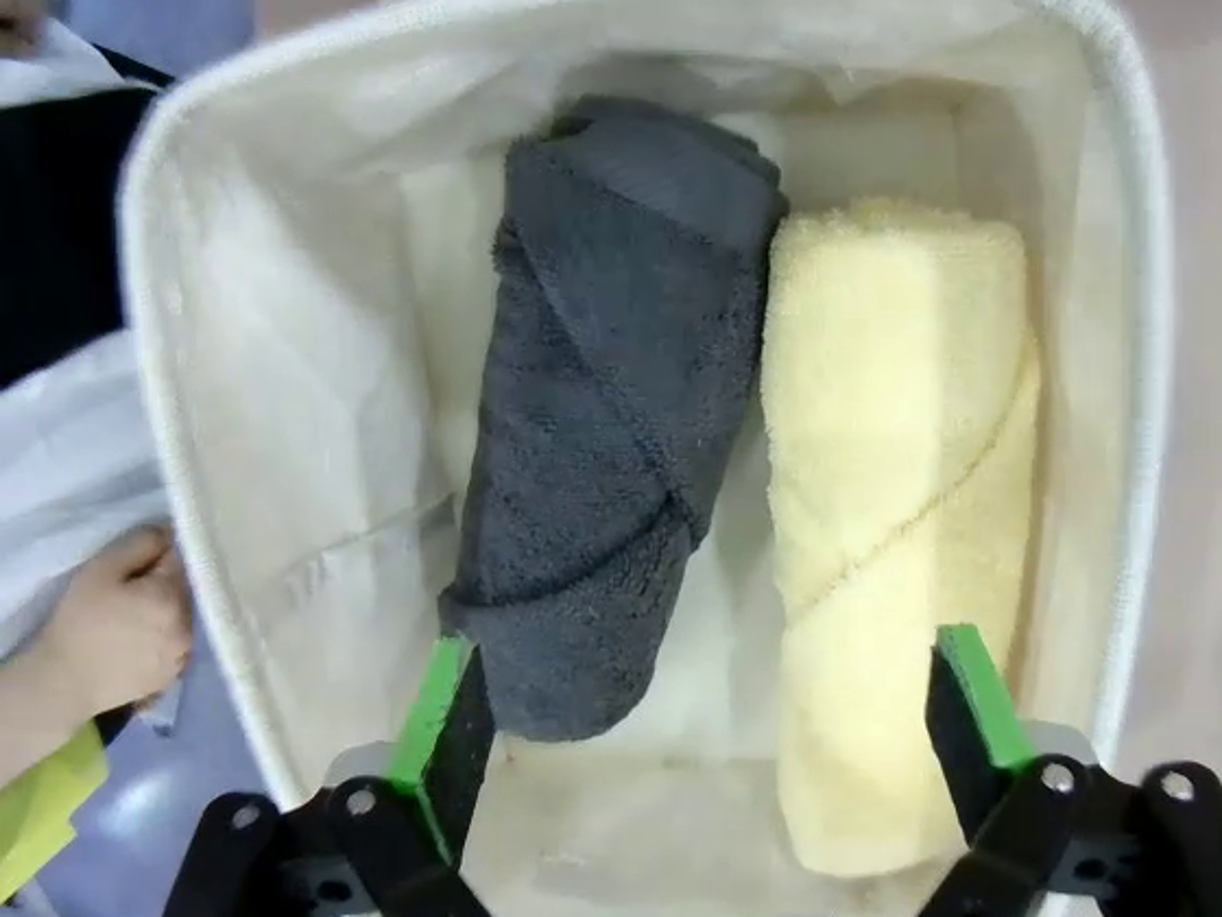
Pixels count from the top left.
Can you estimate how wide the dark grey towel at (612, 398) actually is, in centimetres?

7.5

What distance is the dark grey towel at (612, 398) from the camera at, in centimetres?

21.9

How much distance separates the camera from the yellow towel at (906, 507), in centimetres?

20.9

